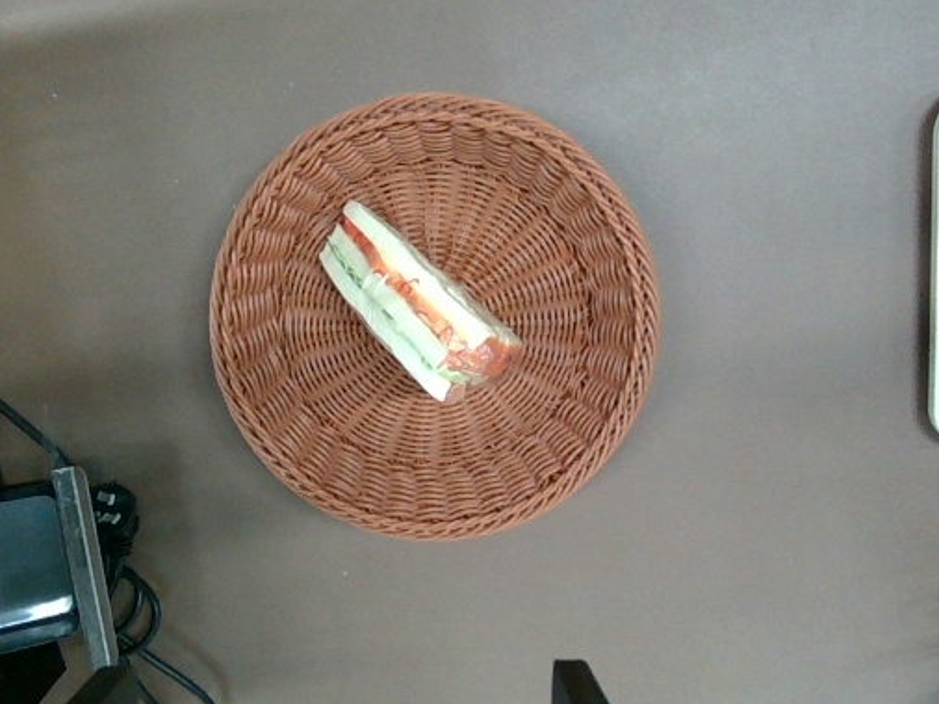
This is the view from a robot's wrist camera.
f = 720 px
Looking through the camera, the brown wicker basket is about 49 cm away.
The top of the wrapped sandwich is 13 cm above the table.
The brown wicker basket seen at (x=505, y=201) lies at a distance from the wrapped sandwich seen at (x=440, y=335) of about 14 cm.
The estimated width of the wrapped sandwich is 5 cm.
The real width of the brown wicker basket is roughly 29 cm.
